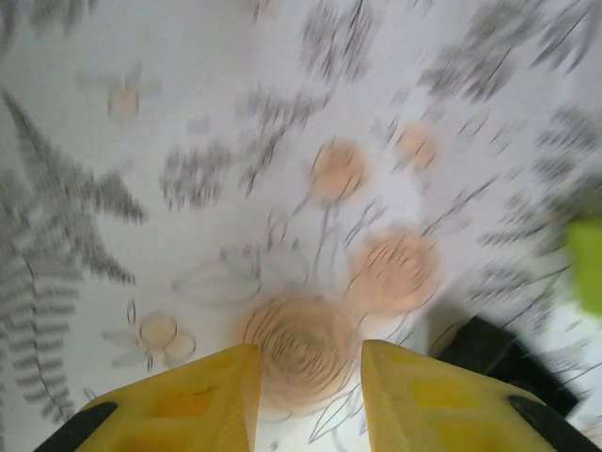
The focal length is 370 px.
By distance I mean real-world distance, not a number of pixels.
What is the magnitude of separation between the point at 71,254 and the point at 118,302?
1.9cm

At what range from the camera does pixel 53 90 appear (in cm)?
10.2

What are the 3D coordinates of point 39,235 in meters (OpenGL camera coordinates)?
(-0.075, -0.003, -0.103)

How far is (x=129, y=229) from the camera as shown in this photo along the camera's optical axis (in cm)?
10.7

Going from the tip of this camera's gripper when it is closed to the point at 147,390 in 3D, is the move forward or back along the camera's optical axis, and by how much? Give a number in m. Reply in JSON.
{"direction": "back", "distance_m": 0.025}

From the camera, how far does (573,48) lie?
0.125 m

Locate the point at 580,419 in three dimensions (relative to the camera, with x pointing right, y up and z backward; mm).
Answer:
(101, -71, -133)

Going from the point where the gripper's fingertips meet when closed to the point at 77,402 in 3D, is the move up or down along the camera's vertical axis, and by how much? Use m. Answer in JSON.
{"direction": "down", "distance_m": 0.018}

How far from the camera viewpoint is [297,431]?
0.118m

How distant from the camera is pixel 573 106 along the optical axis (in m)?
0.127

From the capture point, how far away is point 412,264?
4.76 inches

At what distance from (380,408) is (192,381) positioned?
0.038 meters

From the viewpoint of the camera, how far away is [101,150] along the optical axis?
0.104 meters

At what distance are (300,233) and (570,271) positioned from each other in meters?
0.098

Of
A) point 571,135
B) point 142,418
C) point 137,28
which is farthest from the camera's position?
point 571,135

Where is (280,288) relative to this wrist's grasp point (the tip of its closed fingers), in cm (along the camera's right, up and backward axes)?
(-0.9, 1.5, -2.1)

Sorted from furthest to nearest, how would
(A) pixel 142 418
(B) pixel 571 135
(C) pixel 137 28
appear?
(B) pixel 571 135, (C) pixel 137 28, (A) pixel 142 418

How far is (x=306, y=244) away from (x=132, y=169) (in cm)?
5.6

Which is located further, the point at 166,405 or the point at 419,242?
the point at 419,242

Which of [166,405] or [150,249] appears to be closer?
[166,405]

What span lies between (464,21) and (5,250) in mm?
156

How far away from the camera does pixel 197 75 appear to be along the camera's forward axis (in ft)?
0.352

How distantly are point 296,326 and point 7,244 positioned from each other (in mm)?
87

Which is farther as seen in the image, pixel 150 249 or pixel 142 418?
pixel 150 249

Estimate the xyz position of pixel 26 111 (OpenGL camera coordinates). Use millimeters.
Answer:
(-77, 32, -101)

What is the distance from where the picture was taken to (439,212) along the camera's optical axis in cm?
12.1

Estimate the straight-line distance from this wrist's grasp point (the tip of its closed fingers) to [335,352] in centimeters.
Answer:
2.7
